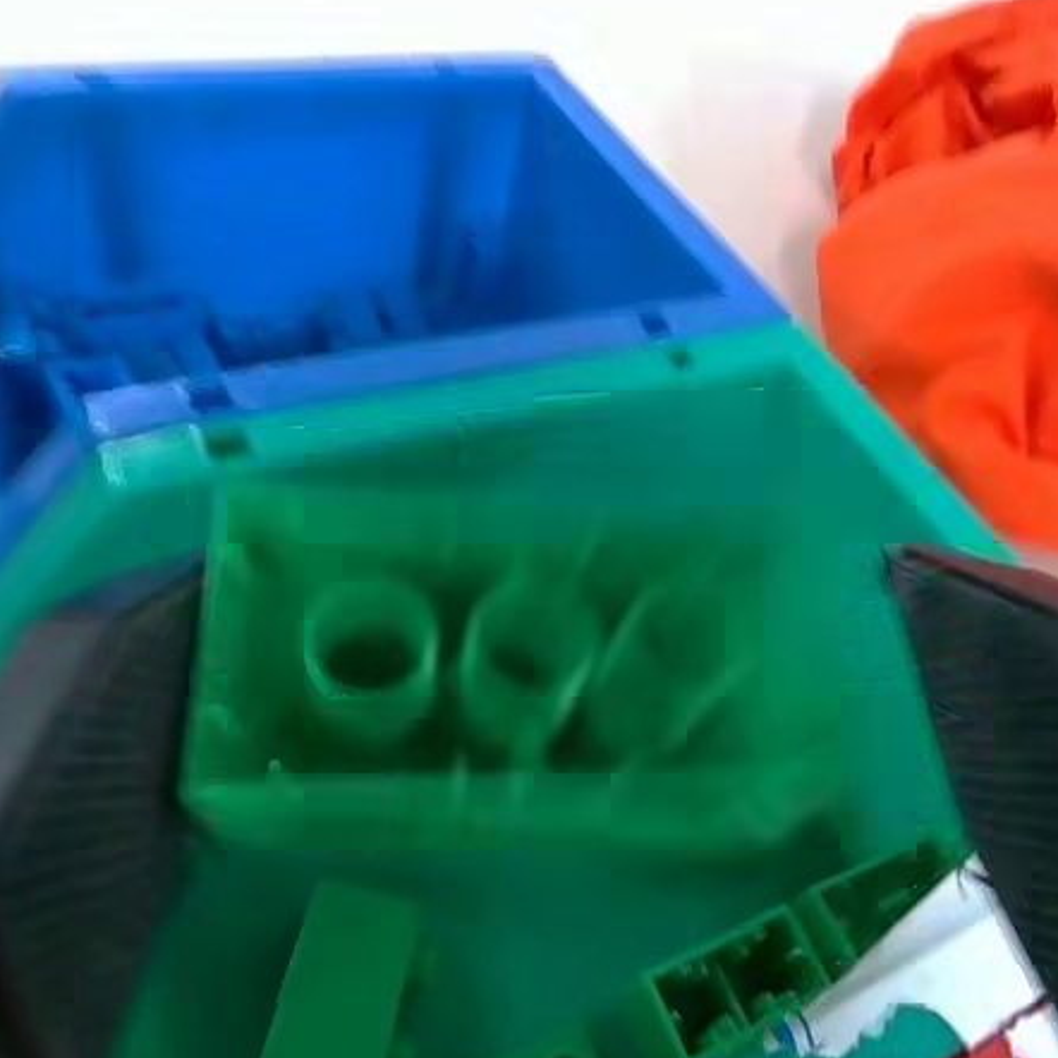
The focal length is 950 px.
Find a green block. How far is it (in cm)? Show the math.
Position in the image: (355, 953)
Endpoints: (286, 976), (398, 1009)
Size in pixels = √((398 - 286)² + (1009 - 976)²) = 117 px
Physical size ≈ 1.6 cm
Distance from the camera = focal length × physical size / size in pixels = 950 × 1.6 / 117 = 13.0 cm
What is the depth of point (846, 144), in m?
0.379
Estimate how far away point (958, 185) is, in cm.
27.8
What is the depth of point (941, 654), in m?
0.089
